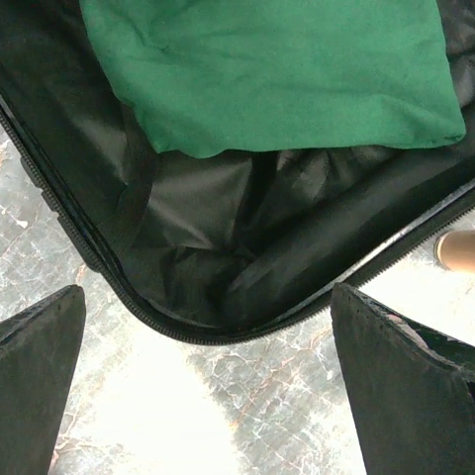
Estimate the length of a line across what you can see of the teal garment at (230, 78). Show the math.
Physical size: about 20.5 cm
Endpoints: (108, 78), (450, 78)
Size in the image = 450 - 108 = 342 px
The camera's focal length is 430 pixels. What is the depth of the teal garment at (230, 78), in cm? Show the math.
Distance = focal length * physical size / size in the image = 430 * 20.5 / 342 = 25.8 cm
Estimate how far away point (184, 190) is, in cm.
30.0
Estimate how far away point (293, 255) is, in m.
0.241
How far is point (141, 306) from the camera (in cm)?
21.4
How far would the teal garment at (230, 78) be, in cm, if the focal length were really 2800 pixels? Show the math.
Distance = focal length * physical size / size in the image = 2800 * 20.5 / 342 = 167.8 cm
